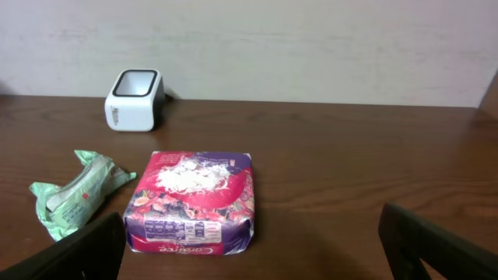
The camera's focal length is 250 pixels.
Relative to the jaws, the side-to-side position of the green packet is 19.3 centimeters to the left.
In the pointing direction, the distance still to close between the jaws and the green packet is 14.3 centimeters.
